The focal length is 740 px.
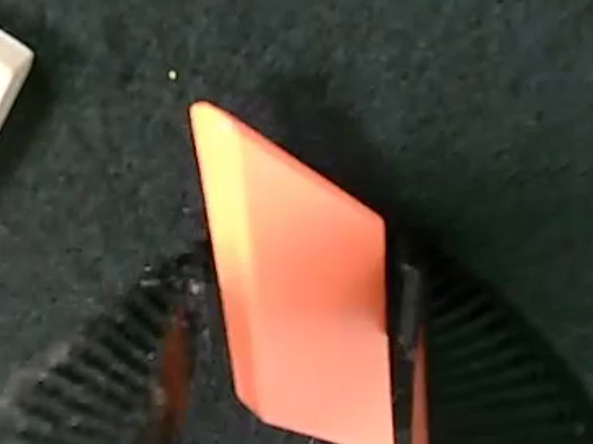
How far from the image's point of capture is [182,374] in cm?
11.0

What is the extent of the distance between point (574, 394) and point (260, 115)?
0.06m

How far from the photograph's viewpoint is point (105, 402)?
93mm

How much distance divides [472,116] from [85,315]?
0.07 meters

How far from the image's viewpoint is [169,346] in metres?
0.10

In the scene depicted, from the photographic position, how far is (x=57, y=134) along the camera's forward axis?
0.364 ft

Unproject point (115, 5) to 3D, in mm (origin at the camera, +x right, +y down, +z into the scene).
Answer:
(-25, -30, 101)

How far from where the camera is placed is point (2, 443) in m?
0.09

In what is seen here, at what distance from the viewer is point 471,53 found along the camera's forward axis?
0.343 ft

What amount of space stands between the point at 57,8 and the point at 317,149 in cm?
4.2

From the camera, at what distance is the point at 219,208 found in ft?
0.37

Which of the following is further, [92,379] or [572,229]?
[572,229]

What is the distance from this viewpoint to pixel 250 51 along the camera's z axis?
4.09 inches

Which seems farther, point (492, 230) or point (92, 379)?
point (492, 230)

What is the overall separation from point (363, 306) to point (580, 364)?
44 mm

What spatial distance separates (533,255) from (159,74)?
0.07 metres

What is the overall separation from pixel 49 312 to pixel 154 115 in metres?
0.04

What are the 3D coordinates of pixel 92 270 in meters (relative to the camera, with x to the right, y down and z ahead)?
(-0.034, 0.008, 0.124)

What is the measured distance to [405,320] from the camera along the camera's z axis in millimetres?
118

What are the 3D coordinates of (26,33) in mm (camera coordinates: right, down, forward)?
(-38, -27, 102)
